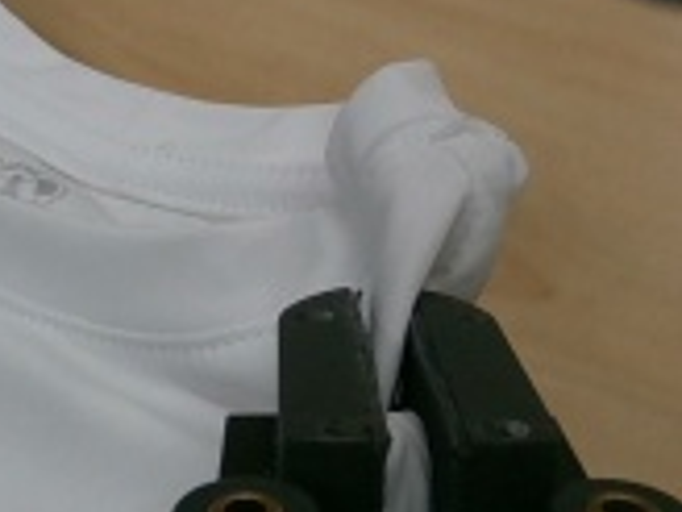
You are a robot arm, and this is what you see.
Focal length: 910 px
Query: Let me know the depth of point (613, 114).
Result: 18.8 cm
Query: How far would I have to move to get from point (471, 443) to point (476, 272) in a straight line?
Result: 4.6 cm
Query: I'm trying to figure out how much farther back point (359, 235) is than point (471, 443). Any idea?
Result: 5.4 cm
Query: Point (613, 285) — depth?
Result: 16.4 cm
Query: point (201, 360) further than 8 cm from cam
(yes/no)
Result: yes
